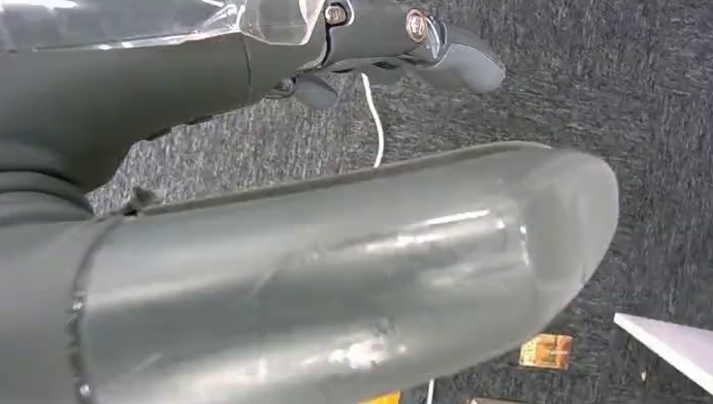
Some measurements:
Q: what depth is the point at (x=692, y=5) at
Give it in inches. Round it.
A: Approx. 28 inches
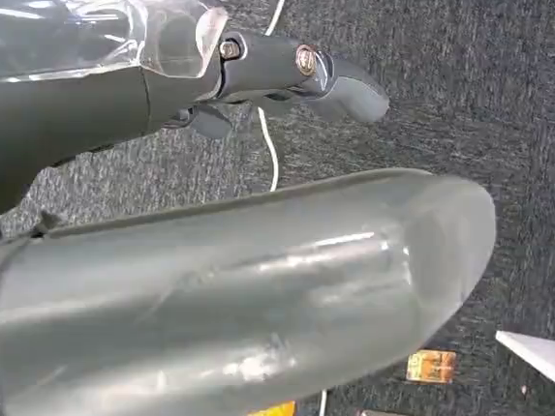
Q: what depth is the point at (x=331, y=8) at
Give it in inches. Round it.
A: Approx. 29 inches
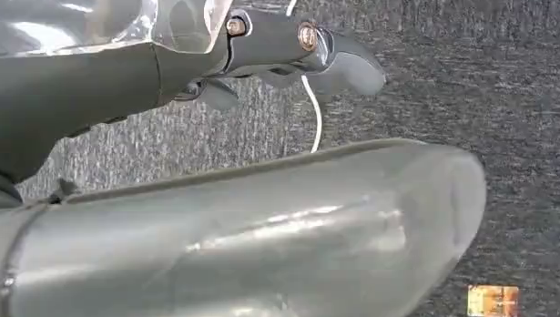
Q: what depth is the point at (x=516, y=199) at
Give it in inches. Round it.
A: Approx. 26 inches
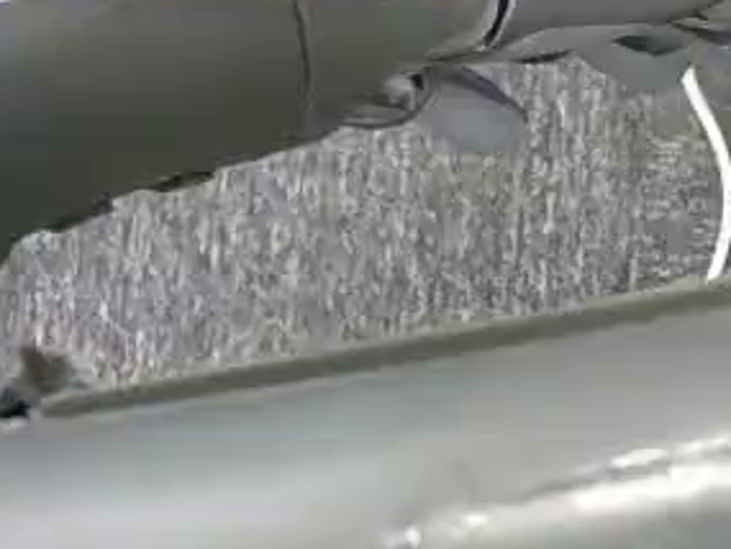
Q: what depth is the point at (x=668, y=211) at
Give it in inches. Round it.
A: Approx. 27 inches
